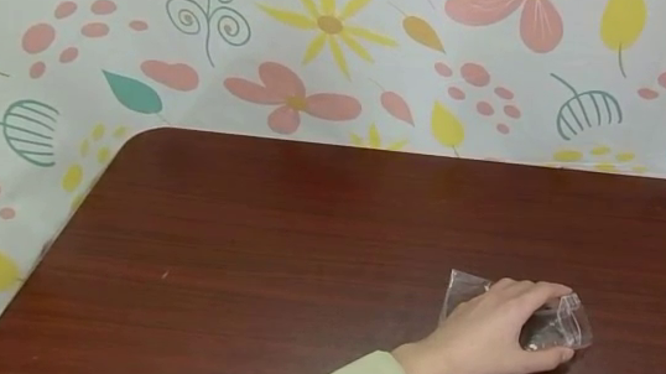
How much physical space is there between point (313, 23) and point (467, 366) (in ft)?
1.185

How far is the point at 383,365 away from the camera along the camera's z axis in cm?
43.9

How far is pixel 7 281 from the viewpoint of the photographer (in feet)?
2.169

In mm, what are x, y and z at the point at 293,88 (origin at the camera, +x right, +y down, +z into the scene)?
(-39, -120, 670)

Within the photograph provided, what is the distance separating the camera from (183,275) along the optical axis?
657 mm

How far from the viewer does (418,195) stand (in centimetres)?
69.6

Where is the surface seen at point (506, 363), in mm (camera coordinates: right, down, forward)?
(139, 160, 455)

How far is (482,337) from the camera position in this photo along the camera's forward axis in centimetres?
46.8

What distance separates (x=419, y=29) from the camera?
528 mm

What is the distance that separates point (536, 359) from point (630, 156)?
11.72 inches

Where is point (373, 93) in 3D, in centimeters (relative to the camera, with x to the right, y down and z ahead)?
(4.4, -11.1, 63.5)

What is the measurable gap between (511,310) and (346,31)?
0.315 meters

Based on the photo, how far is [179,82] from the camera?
2.369 ft

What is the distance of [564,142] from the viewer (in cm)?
62.4

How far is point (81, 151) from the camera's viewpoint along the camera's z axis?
74.5 centimetres
